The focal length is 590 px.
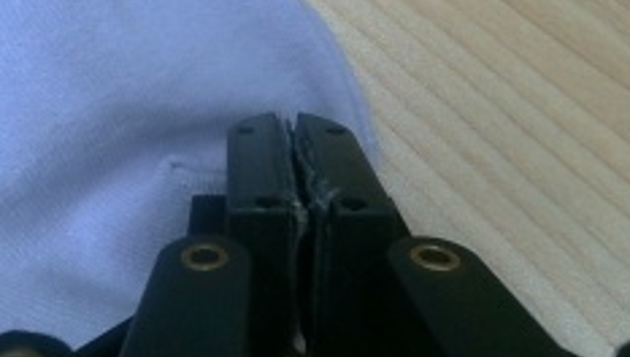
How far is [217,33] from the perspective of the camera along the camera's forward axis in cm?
10.0

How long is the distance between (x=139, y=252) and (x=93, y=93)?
1.07 inches

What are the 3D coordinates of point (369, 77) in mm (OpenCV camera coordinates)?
(11, -22, 127)

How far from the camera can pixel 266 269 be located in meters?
0.076

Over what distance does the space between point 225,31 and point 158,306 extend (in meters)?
0.055

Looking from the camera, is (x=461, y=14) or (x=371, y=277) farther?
(x=461, y=14)

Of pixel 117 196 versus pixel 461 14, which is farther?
pixel 461 14

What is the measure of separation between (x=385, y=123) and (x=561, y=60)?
1.69 inches

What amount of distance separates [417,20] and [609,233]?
0.058 metres

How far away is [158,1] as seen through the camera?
100 millimetres

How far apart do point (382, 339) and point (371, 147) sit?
0.050 metres

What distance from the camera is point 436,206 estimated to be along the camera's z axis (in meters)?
0.120

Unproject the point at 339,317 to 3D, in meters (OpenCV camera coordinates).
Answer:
(0.003, 0.018, 0.079)

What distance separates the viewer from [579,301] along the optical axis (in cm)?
11.9

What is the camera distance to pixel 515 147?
12.7cm

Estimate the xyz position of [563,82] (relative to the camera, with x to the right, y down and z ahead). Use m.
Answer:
(0.052, -0.021, 0.134)

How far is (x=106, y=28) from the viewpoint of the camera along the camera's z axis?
3.77 inches

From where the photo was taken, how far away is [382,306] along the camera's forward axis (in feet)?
0.249

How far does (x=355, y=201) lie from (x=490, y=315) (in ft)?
0.070

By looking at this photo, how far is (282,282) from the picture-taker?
0.252ft
